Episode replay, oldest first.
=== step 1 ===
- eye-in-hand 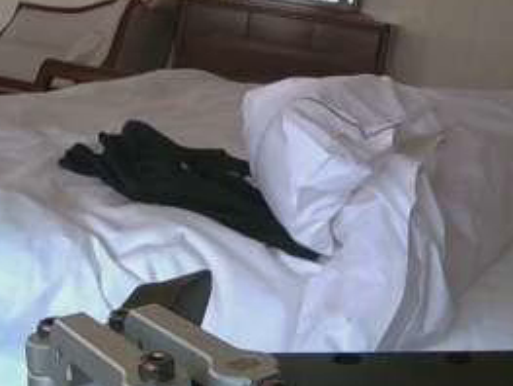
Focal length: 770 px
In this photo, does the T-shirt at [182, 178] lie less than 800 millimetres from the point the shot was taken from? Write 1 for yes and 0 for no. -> 0
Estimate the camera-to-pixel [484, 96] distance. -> 1644 millimetres
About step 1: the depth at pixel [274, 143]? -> 972 millimetres
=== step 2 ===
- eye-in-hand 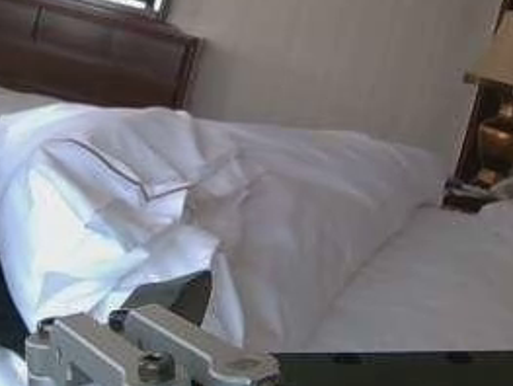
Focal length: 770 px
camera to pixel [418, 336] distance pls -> 1171 millimetres
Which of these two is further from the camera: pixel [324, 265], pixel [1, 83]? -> Pixel [1, 83]
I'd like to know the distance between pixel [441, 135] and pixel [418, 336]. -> 3082 millimetres
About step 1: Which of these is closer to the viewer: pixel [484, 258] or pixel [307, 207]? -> Pixel [307, 207]
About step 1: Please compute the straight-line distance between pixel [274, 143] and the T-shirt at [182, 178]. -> 186 millimetres
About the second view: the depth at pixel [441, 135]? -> 4110 millimetres
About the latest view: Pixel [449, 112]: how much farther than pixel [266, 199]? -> 3011 millimetres
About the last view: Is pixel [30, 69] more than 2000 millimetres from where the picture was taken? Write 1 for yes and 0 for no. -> 1
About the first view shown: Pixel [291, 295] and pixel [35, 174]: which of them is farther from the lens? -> Pixel [35, 174]
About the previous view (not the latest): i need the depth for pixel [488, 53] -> 4064 millimetres
